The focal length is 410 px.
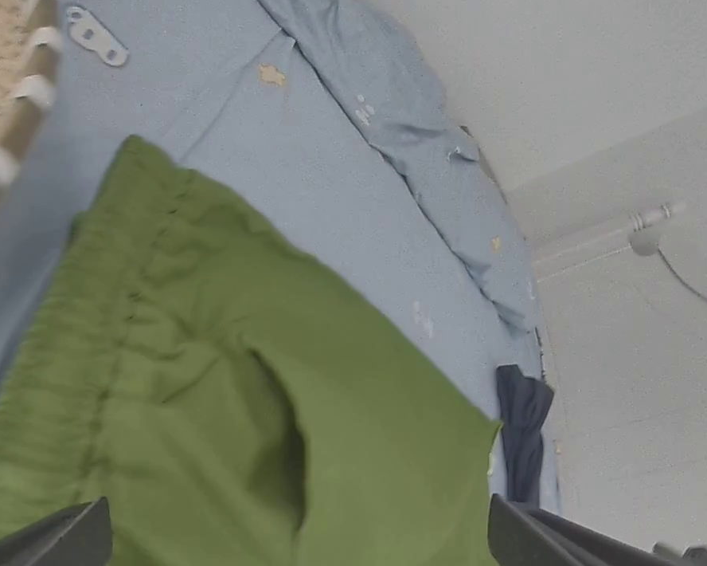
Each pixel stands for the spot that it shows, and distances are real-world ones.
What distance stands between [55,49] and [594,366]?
49.15 inches

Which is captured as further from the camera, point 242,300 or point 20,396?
point 242,300

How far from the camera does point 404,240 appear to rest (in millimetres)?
508

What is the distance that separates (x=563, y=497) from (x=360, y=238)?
35.14 inches

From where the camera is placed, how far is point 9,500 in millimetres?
78

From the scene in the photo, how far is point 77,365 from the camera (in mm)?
110

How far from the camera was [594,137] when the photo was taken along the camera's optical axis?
1.58 metres

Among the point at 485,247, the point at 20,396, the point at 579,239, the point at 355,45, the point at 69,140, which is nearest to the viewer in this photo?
the point at 20,396

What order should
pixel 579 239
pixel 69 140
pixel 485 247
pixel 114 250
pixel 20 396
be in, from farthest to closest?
1. pixel 579 239
2. pixel 485 247
3. pixel 69 140
4. pixel 114 250
5. pixel 20 396

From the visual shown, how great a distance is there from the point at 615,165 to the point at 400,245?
58.08 inches

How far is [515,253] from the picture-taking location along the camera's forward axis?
853 mm

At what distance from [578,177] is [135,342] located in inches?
71.89

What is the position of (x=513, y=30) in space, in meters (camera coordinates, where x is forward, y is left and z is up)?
(1.317, -0.587, 0.894)

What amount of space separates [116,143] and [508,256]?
0.75 m

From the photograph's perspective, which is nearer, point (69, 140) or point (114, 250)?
point (114, 250)

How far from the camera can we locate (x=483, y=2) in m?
1.26

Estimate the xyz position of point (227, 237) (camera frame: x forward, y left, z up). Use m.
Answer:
(0.202, 0.063, 0.023)

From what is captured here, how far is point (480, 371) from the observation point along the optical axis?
60.1 centimetres

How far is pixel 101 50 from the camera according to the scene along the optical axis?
7.99 inches

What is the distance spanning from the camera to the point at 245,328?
19.8 cm

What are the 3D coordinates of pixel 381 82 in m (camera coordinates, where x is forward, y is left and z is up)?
(0.536, -0.043, 0.272)

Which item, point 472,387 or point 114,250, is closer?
point 114,250

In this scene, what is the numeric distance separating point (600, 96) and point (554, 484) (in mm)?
1426
